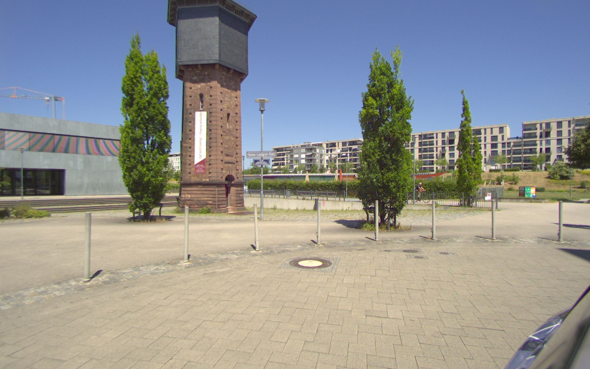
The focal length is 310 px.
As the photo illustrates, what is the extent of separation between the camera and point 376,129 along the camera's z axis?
1004cm

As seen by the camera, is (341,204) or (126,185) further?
(341,204)

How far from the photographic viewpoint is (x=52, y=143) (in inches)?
1336

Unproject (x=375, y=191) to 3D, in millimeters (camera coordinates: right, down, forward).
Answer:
(2459, 203, 9626)

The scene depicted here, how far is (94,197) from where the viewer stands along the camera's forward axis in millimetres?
32117

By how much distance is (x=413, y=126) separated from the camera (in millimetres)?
9415

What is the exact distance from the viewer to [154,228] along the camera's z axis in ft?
31.6

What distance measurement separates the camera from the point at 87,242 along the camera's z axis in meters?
7.16

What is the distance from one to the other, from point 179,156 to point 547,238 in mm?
27611

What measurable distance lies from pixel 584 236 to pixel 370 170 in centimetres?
570

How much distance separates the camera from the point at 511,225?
426 inches

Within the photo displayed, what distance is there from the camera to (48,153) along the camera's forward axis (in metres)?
33.6

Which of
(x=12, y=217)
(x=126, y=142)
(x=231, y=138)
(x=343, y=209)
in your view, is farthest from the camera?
(x=231, y=138)

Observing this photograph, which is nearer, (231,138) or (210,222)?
(210,222)

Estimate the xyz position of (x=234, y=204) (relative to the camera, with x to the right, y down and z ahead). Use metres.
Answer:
(-5.36, 1.67, 27.73)

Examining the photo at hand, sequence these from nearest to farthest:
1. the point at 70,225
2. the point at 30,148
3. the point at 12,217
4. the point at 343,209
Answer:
the point at 70,225
the point at 12,217
the point at 343,209
the point at 30,148

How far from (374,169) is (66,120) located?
1516 inches

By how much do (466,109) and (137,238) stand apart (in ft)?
66.4

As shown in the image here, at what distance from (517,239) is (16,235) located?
12822mm

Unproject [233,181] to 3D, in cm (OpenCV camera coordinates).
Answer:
(-554, -28, 2785)

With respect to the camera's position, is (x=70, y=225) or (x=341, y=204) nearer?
(x=70, y=225)

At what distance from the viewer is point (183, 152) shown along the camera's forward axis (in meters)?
26.4

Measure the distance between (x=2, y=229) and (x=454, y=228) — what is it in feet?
44.2
